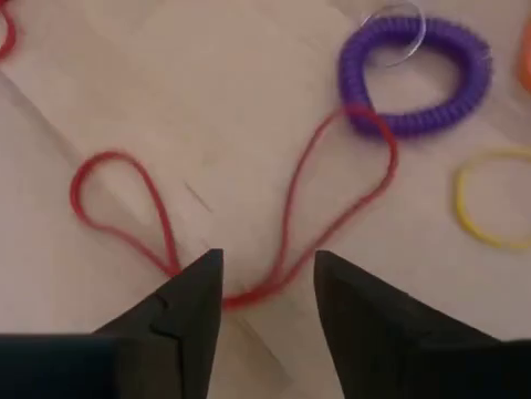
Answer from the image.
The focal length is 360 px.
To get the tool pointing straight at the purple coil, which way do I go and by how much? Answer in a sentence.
Translate 2.5 inches right and 2.6 inches up.
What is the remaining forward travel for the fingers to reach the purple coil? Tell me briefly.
1.8 inches from the fingertips.
